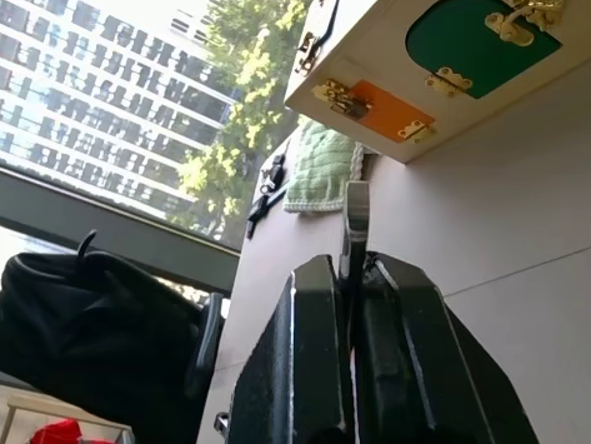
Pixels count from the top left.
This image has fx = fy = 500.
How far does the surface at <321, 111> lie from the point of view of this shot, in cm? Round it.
40 cm.
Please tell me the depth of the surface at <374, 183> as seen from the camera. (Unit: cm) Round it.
49 cm.
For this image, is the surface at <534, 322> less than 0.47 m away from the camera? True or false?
True.
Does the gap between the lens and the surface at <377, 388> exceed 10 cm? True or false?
False.
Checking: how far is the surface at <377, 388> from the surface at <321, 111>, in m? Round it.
0.35 m.
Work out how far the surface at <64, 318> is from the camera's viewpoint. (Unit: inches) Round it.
35 in.
